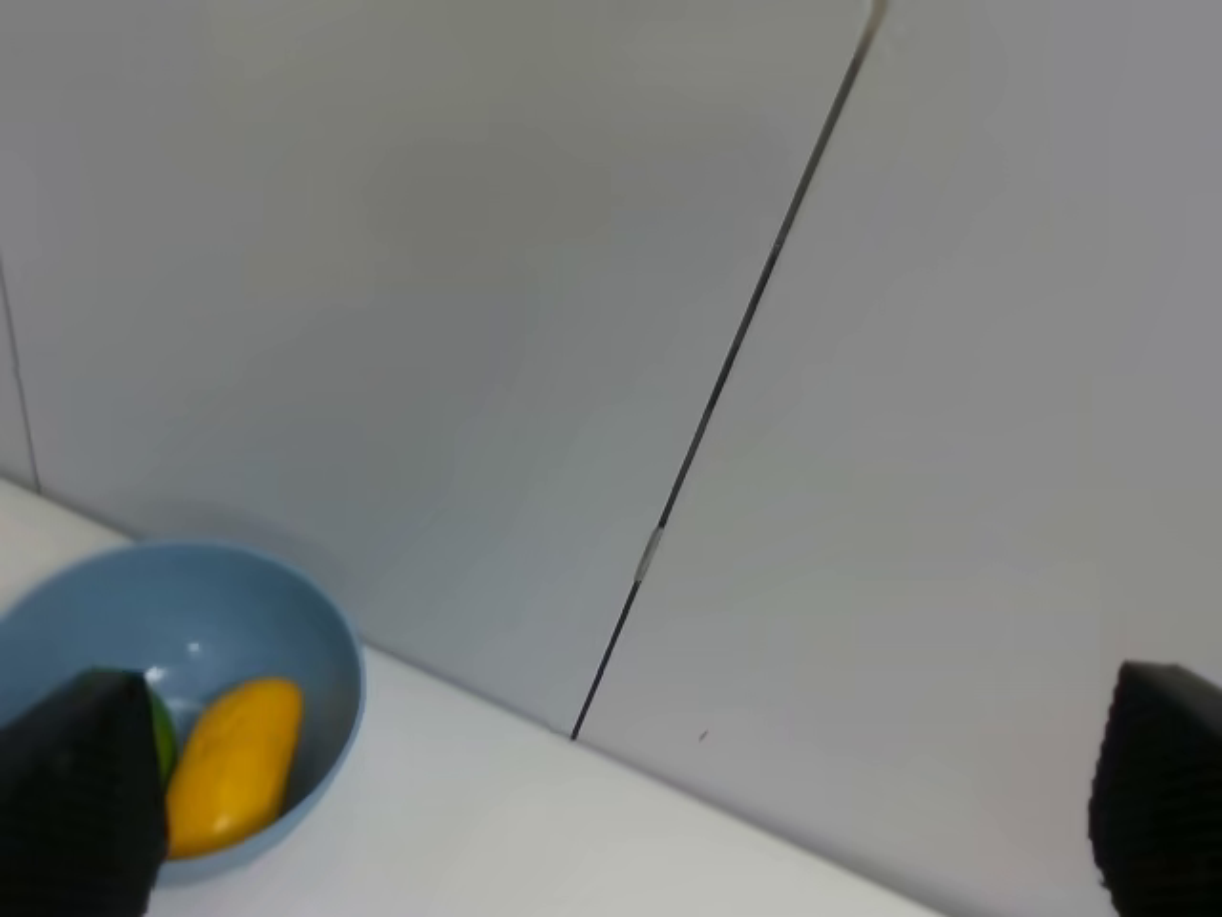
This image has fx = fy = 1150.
**Question:** Check whether the width of the mango-like fruit at x=235, y=767 is under 3 centimeters.
A: No B: Yes
**Answer:** A: No

**Question:** Estimate how far the bowl at x=193, y=608 lies from the mango-like fruit at x=235, y=767 in the physical scene.
A: 5.6 centimeters B: 26.1 centimeters C: 12.1 centimeters D: 2.6 centimeters
**Answer:** C: 12.1 centimeters

